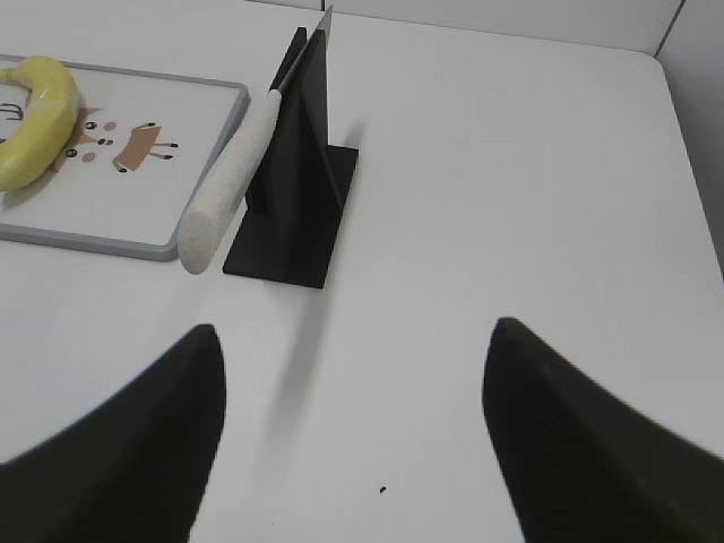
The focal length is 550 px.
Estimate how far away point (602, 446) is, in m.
0.073
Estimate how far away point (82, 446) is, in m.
0.074
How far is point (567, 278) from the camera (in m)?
0.427
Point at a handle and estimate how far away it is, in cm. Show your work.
Location: (207, 217)
Opposite edges: (211, 170), (247, 188)
Size in pixels = sqrt((247 - 211)^2 + (188 - 170)^2) = 40 px
Physical size ≈ 2.0 cm
Distance = focal length * physical size / size in pixels = 550 * 2.0 / 40 = 27.5 cm
